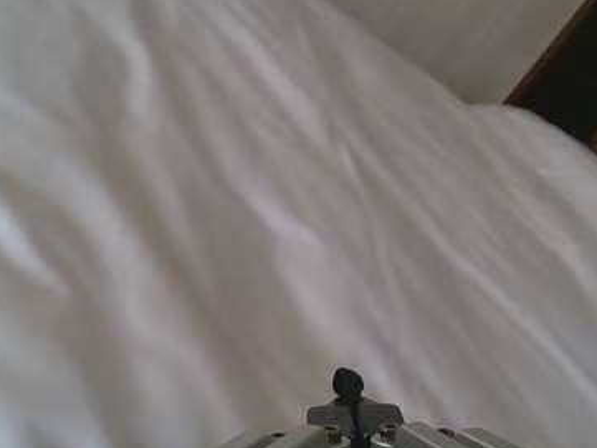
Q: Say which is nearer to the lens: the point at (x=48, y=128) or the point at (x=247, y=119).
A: point at (x=48, y=128)
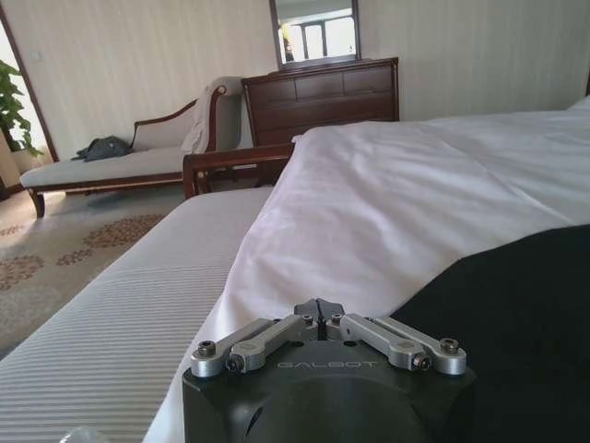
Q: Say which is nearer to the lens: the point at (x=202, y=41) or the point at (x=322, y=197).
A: point at (x=322, y=197)
